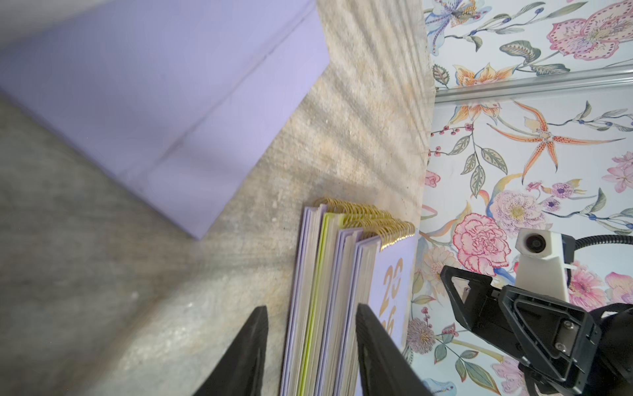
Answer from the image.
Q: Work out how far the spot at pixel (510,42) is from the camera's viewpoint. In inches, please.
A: Somewhere near 20.1 in.
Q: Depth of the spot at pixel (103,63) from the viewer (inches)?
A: It's roughly 2.7 in from the lens.
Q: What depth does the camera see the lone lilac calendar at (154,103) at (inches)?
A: About 3.2 in.
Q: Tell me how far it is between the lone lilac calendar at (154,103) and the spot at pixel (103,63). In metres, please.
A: 0.016 m or so.
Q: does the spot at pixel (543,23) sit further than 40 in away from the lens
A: no
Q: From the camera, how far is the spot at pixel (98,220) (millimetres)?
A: It's about 72 mm away.
